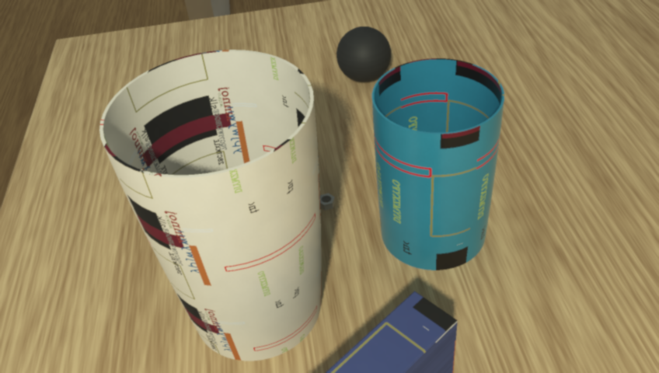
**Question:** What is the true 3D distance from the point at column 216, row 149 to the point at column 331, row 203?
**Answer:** about 4.0 in

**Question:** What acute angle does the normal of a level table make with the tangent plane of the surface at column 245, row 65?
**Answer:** about 2 deg

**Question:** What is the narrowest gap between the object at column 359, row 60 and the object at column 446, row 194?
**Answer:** about 4.8 in

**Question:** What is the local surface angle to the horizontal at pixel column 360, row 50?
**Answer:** about 50 deg

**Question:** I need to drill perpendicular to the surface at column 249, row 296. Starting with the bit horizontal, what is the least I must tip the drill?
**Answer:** about 4 deg

